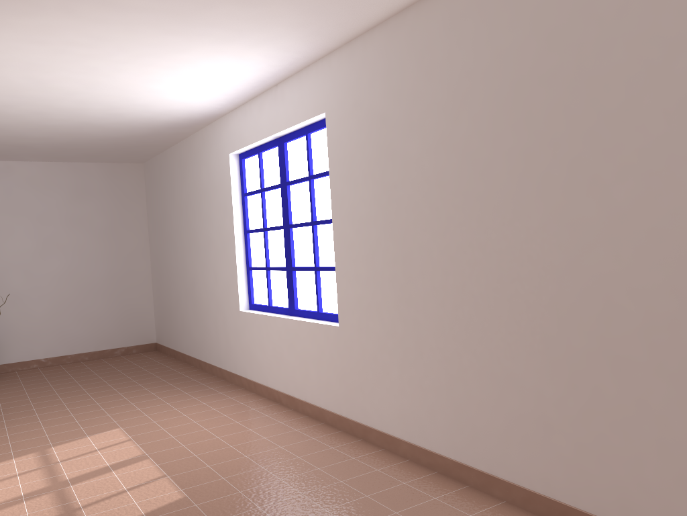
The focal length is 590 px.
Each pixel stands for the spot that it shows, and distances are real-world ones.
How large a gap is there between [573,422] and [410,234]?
4.24ft

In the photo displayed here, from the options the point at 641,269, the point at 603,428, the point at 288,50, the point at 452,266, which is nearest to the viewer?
the point at 641,269

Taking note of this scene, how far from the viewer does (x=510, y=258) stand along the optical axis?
270 centimetres

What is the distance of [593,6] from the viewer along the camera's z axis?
2.27 metres

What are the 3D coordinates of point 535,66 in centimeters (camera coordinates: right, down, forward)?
(81, -81, 251)

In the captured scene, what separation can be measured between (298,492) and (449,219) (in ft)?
5.24

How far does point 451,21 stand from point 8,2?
2115 millimetres

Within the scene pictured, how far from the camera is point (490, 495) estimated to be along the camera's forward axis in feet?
9.47

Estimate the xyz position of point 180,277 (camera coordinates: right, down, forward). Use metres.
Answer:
(-1.88, 0.22, 6.88)

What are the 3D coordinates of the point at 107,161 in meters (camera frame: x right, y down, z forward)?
(-3.02, -1.23, 7.59)

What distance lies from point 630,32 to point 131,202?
6863 millimetres

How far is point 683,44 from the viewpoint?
6.56ft

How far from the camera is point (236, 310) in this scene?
551 cm

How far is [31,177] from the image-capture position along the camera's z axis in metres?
7.22

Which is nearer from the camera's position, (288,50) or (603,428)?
(603,428)

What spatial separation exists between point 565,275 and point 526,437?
0.77m

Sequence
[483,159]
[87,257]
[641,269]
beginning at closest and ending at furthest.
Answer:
[641,269] < [483,159] < [87,257]

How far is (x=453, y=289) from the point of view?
9.95ft

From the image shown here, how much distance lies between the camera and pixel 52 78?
4.03 m

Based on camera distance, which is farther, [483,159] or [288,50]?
[288,50]

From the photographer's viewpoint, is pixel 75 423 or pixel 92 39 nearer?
pixel 92 39

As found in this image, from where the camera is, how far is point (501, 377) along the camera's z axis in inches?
110

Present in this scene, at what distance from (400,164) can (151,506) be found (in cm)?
222
